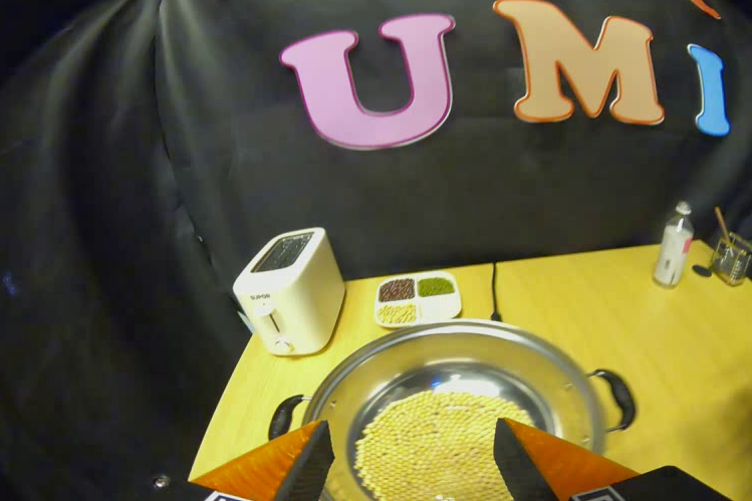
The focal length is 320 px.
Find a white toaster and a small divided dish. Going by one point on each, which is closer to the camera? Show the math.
White toaster: pixel (289, 285), depth: about 42.4 cm
Small divided dish: pixel (419, 297), depth: about 56.8 cm
Compare the depths: 42.4 < 56.8
Closer: white toaster
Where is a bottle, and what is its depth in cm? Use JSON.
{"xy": [677, 235], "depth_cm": 41.7}
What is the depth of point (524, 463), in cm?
10.2
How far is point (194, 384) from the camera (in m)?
0.591
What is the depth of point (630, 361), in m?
0.375
